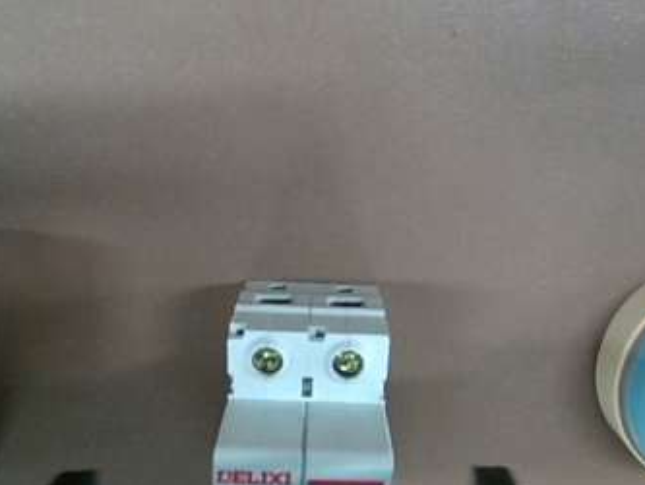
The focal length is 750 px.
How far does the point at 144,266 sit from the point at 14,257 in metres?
0.04

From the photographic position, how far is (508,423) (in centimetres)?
21.4

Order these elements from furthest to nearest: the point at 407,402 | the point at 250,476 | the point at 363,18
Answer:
the point at 407,402 > the point at 363,18 > the point at 250,476

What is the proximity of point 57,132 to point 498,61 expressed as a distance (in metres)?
0.12

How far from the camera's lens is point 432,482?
220 mm

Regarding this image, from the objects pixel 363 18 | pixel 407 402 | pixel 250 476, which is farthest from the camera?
pixel 407 402

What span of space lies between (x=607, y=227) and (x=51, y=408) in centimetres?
16.3

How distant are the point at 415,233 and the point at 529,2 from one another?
0.07 m

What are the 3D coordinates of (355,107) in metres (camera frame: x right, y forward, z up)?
(0.009, 0.193, 0.035)

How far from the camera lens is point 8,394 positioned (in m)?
0.21

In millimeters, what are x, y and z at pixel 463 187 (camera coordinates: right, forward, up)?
(37, 198, 15)

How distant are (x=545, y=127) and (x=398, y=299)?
0.06 m

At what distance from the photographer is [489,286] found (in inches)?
8.04

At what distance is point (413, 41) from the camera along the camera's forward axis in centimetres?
18.8

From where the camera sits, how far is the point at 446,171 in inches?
7.74

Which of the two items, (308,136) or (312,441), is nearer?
(312,441)

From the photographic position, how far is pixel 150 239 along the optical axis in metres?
0.20

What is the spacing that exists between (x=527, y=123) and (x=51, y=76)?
124mm

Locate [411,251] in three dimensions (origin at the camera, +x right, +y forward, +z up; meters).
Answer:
(0.024, 0.202, -0.002)

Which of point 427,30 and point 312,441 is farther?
point 427,30

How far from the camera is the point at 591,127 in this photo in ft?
0.63

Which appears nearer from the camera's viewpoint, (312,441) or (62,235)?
(312,441)

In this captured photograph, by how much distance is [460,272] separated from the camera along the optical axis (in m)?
0.20
